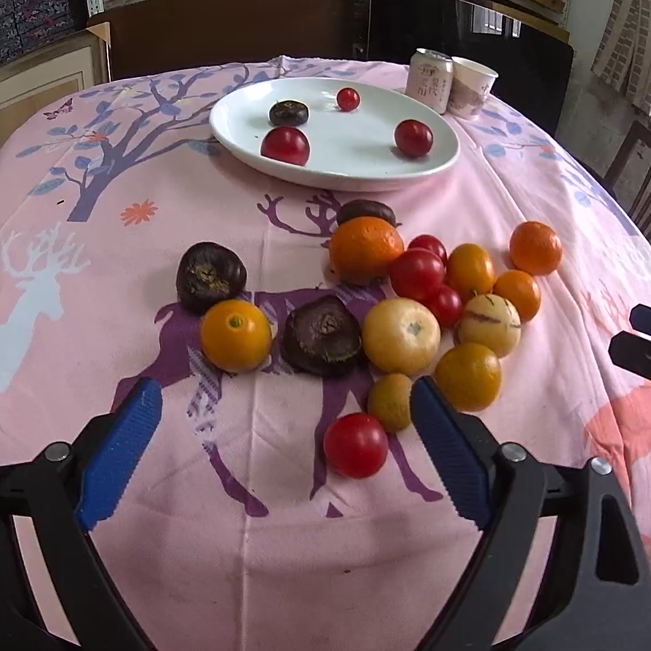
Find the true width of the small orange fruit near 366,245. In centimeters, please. 4.4
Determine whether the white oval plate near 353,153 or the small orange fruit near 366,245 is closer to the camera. small orange fruit
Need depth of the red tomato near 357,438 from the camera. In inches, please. 5.4
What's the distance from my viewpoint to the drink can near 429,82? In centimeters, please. 37.8
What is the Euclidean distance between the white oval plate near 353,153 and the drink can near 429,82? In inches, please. 8.0
